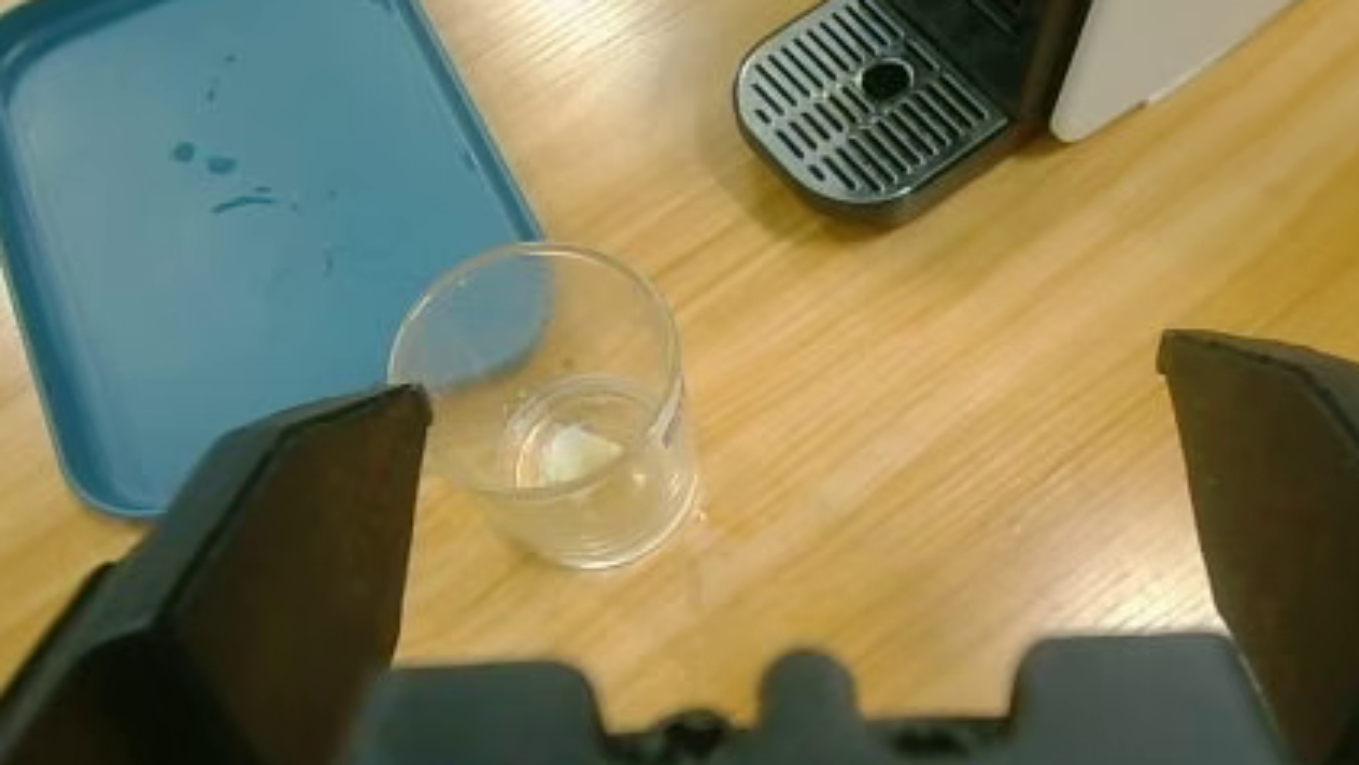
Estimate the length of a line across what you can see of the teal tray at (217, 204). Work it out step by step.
True size ≈ 17.5 cm
Edge pixels: (10, 302), (450, 65)
Size in the image = √((450 − 10)² + (302 − 65)²) = 500 px
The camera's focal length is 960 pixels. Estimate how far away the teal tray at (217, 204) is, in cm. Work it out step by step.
Distance = focal length × true size / size in the image = 960 × 17.5 / 500 = 33.6 cm
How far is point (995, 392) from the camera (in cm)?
32.7
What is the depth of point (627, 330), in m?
0.29
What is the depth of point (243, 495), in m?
0.09
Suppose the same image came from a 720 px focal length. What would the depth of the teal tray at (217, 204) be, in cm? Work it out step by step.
Distance = focal length × true size / size in the image = 720 × 17.5 / 500 = 25.2 cm
